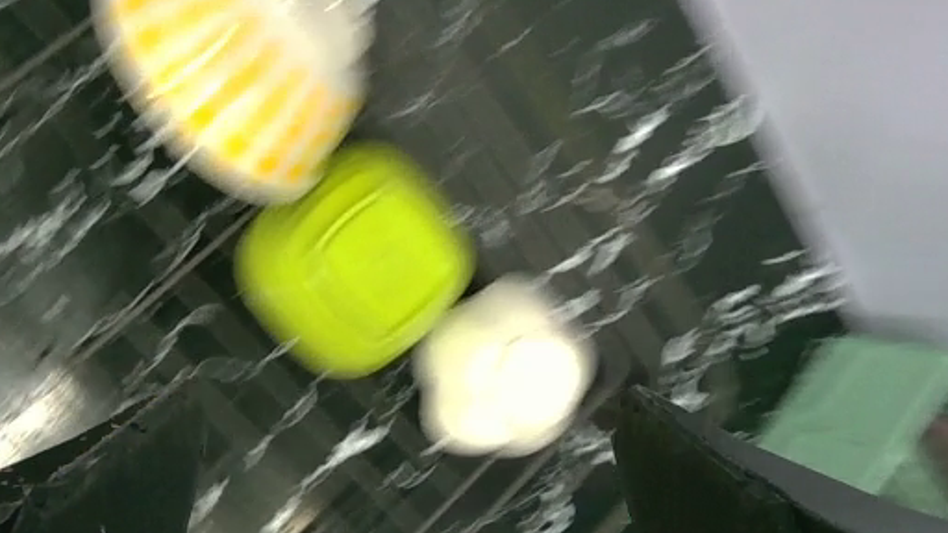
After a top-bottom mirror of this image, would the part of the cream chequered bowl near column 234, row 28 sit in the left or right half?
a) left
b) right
a
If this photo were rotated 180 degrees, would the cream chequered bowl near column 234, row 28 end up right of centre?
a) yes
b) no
a
